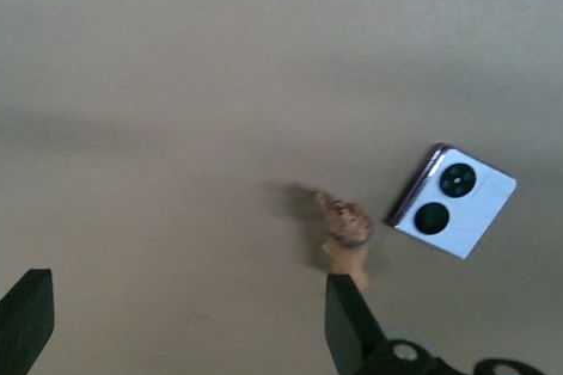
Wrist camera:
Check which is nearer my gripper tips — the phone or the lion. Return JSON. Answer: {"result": "lion"}
